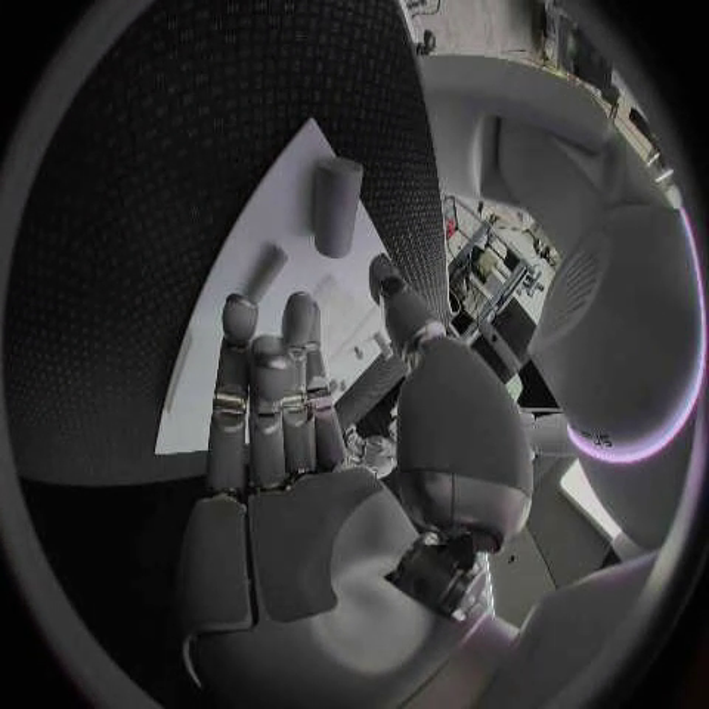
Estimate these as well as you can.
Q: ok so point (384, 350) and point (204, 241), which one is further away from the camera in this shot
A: point (384, 350)
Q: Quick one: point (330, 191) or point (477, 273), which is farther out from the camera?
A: point (477, 273)
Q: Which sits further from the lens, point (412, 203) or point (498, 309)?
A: point (498, 309)
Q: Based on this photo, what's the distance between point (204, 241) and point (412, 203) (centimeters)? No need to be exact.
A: 23
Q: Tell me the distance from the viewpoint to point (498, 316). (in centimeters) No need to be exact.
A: 109
